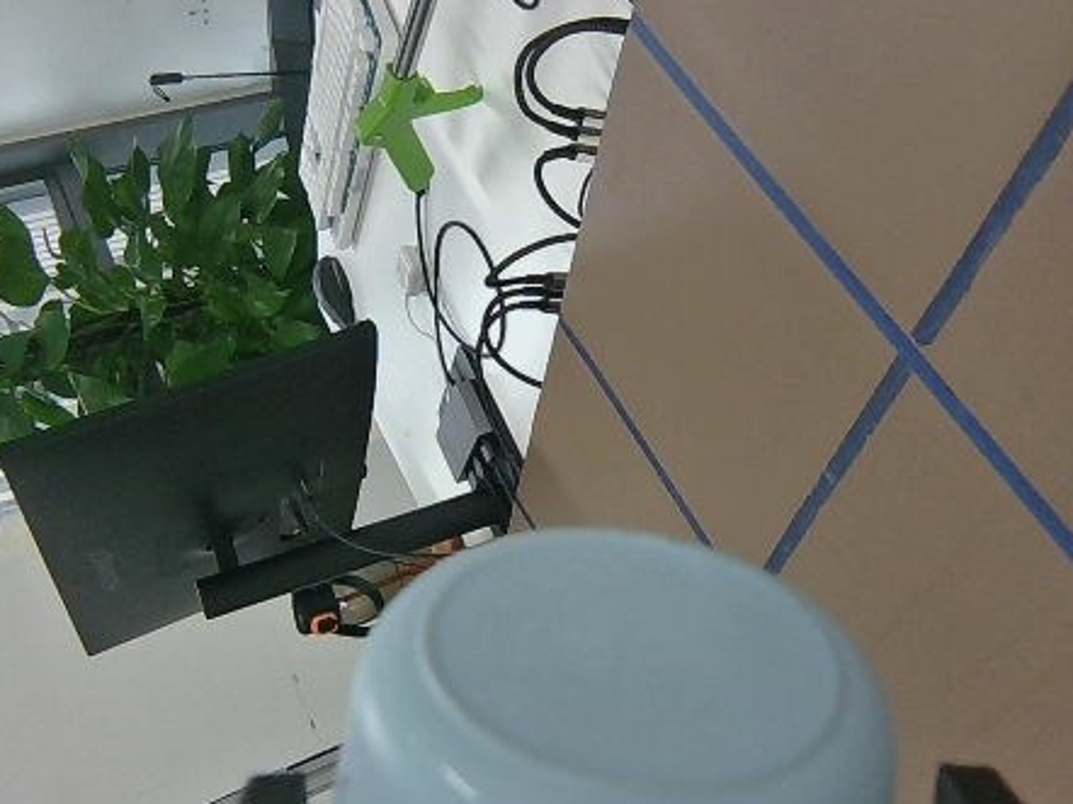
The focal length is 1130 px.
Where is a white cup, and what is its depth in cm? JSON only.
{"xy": [617, 761], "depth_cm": 11.4}
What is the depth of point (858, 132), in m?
0.464
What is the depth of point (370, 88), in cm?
115.8
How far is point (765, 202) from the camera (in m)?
0.534
